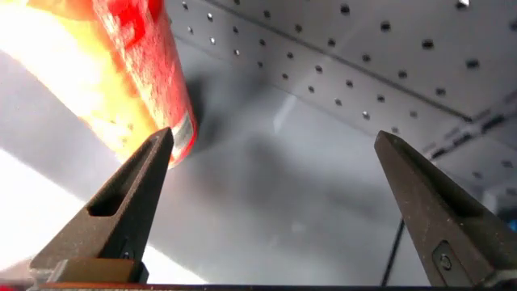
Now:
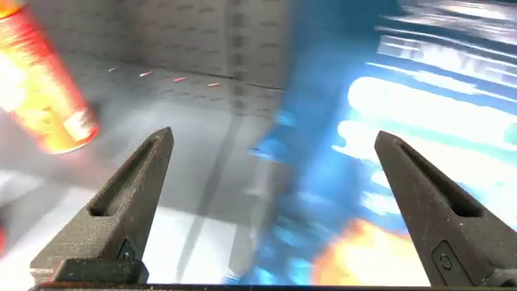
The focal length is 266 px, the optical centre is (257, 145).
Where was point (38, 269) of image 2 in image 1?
on the gripper
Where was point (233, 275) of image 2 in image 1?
hidden
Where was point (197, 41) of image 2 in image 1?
out of view
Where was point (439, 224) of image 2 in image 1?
on the gripper
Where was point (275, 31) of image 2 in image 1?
out of view
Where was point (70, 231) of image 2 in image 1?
on the gripper
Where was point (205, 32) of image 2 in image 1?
out of view
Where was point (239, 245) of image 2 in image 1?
hidden
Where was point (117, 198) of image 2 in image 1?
on the gripper
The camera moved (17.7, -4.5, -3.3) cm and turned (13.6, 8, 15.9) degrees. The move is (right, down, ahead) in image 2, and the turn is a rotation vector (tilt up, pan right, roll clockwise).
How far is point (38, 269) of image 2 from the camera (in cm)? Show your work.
Match in image 1: it moves with the camera, so can't triangulate
Depth by eye ≈ 6.0 cm
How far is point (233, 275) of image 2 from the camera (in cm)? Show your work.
Match in image 1: hidden, so can't triangulate
Depth by eye ≈ 25.9 cm
